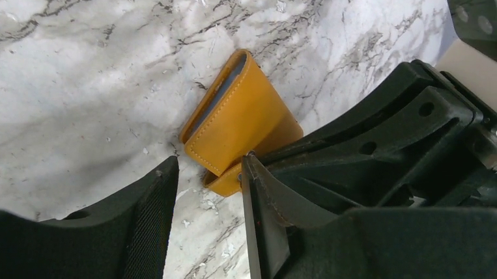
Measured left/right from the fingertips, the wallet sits 2.0 cm right.
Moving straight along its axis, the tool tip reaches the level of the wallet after 4.0 cm.
